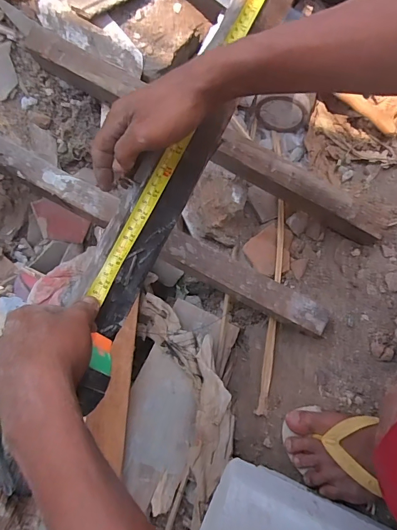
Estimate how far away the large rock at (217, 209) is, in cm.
61.6
